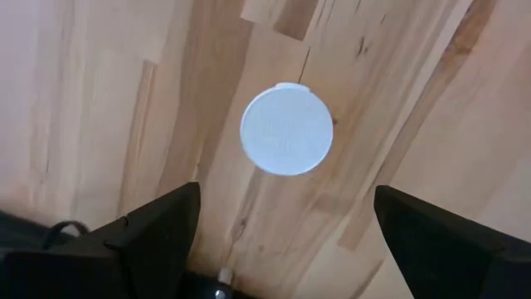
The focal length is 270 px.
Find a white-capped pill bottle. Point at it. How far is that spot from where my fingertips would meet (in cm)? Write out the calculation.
Where the fingertips would meet: at (292, 198), depth: about 11.0 cm
White-capped pill bottle: at (287, 129), depth: about 13.0 cm
Forward = object depth - fingertip depth = 13.0 - 11.0 = 2.0 cm
Right of the fingertips: about 0.0 cm
Down from the fingertips: about -3.0 cm
Distance = sqrt(forward^2 + right^2 + down^2) = sqrt(2.0^2 + 0.0^2 + (-3.0)^2) = 3.6 cm
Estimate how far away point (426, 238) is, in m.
0.08
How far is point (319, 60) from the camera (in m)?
0.18
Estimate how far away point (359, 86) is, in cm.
18.3
